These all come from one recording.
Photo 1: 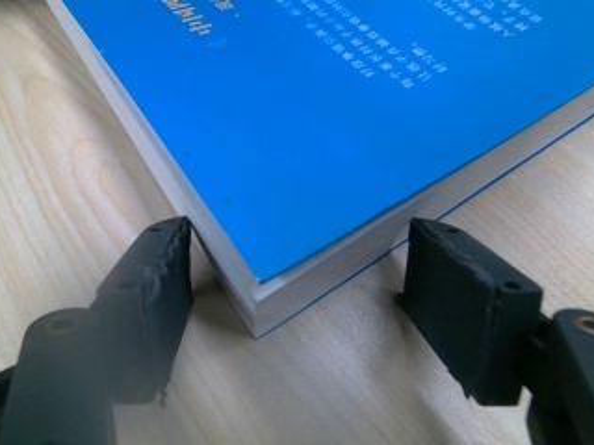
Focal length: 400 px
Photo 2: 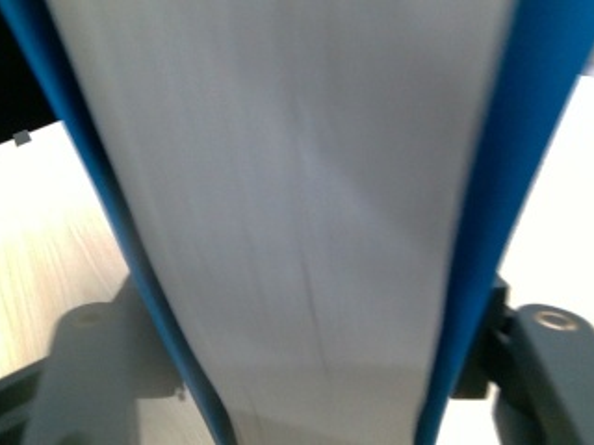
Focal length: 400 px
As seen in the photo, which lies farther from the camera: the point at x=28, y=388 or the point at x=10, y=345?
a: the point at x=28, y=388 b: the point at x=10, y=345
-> b
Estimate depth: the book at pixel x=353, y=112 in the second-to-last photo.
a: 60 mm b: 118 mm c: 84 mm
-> c
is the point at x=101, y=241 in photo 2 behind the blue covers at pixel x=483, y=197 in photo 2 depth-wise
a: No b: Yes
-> b
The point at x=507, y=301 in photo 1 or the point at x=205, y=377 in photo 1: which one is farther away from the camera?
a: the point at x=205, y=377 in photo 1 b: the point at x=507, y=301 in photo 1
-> a
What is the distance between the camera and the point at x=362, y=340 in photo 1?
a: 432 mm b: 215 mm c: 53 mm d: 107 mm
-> d
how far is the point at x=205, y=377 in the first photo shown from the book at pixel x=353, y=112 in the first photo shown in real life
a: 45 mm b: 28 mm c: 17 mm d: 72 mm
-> d
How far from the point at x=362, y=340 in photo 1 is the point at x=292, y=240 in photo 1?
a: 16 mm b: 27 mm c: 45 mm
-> c
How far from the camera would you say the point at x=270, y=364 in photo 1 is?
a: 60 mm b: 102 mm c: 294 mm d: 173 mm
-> b
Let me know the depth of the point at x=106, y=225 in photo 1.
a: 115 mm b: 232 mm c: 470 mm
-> a
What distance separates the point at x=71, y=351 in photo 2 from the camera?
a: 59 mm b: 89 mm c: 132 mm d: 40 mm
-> a
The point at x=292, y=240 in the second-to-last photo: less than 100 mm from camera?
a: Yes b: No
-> a
